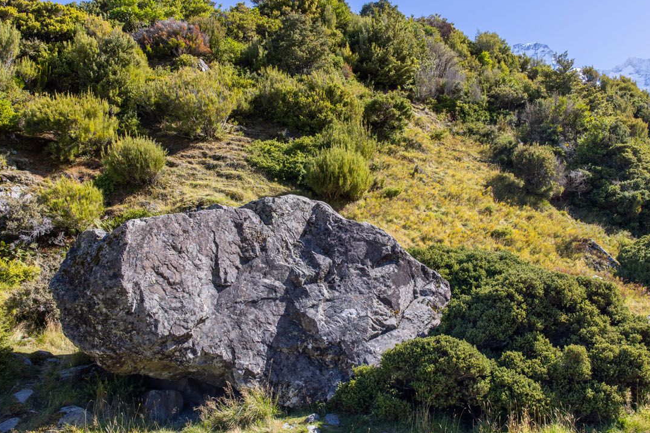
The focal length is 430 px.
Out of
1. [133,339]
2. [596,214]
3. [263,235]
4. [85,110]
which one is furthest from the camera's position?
[596,214]

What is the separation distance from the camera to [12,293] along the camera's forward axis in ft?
23.7

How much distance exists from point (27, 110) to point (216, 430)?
9439 millimetres

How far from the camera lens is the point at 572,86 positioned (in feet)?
68.1

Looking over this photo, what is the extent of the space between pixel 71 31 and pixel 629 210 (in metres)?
21.0

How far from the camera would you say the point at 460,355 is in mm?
5052

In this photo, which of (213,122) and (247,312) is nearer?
(247,312)

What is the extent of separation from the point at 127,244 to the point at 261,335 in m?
2.02

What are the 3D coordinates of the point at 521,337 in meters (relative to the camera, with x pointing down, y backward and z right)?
(1.65, -5.53, 2.68)

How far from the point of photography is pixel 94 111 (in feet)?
38.3

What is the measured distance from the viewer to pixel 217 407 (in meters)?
5.57

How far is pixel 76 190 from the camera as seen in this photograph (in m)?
9.30

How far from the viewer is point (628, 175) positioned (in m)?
15.4

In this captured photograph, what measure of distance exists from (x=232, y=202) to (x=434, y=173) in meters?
6.93

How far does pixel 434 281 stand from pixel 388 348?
156 centimetres

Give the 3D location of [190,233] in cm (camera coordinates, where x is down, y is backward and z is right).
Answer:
(23, -589, -175)

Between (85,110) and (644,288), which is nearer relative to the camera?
(644,288)

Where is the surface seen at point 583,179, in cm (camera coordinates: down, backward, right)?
(-142, -1529, 996)

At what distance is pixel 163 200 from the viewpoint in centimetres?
1039

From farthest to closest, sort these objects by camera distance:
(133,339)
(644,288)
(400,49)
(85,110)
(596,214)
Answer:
1. (400,49)
2. (596,214)
3. (85,110)
4. (644,288)
5. (133,339)

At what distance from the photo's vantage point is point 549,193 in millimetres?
14318

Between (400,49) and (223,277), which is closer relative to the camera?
(223,277)

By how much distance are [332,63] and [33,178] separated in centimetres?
1182
